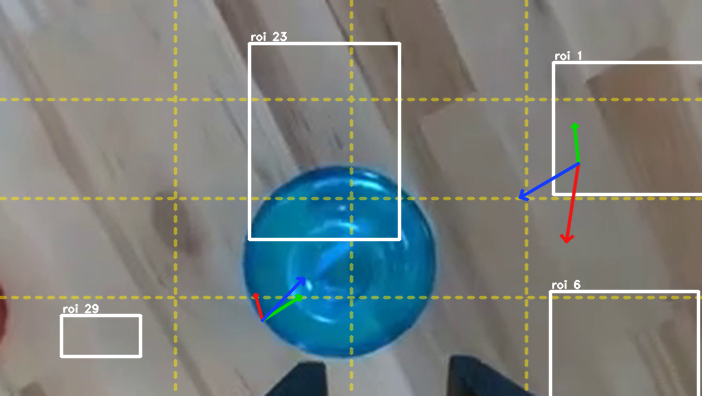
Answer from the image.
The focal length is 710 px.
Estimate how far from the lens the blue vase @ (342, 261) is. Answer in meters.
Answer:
About 0.241 m
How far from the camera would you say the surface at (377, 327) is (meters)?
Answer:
About 0.247 m
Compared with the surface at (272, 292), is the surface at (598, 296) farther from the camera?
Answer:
Yep
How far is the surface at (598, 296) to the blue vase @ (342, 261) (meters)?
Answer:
About 0.154 m
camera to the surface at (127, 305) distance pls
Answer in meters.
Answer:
About 0.336 m
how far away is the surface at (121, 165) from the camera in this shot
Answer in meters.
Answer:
About 0.331 m
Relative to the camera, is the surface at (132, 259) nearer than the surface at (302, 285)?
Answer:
Nope
